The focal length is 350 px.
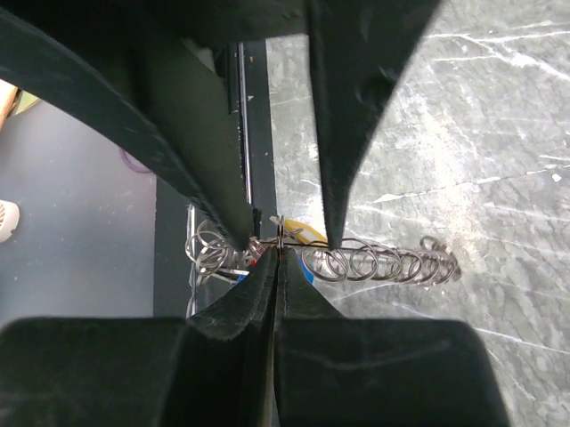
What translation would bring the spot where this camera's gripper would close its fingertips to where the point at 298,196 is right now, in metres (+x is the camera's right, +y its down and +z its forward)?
(0.013, -0.035, 0.223)

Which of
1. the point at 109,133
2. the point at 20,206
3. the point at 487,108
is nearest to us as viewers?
the point at 109,133

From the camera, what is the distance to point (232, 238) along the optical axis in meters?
0.132

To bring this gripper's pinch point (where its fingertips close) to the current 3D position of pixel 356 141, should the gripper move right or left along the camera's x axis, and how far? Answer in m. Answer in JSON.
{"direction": "right", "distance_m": 0.022}

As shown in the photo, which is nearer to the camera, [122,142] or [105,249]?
[122,142]

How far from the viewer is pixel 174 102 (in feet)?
0.293

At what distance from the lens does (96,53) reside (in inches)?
2.49

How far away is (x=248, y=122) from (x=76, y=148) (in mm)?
283

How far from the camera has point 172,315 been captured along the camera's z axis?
14.89 inches

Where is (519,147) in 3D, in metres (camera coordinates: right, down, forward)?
(0.204, -0.058, 0.311)

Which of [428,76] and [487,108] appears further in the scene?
[428,76]

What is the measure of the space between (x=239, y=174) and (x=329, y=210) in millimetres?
43

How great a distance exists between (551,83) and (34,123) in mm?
707

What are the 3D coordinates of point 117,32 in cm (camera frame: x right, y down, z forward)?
(-3.5, -3.6, 6.9)

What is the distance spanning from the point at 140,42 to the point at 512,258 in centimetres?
31.3

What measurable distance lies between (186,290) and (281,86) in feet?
0.857

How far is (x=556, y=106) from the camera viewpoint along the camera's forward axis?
0.310 m

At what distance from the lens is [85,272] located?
43.9 centimetres

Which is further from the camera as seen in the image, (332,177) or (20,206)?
(20,206)

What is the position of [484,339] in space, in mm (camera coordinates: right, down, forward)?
(155, 103, 279)

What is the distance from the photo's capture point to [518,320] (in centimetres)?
27.5

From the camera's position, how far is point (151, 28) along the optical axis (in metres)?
0.083

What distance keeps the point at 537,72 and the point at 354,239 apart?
0.231m

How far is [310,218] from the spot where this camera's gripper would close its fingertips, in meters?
0.213

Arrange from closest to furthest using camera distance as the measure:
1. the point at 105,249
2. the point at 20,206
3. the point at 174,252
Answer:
the point at 174,252 < the point at 105,249 < the point at 20,206

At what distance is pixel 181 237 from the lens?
1.322 ft

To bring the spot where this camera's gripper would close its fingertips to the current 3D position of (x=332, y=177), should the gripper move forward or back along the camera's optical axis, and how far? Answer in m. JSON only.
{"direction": "back", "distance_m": 0.048}
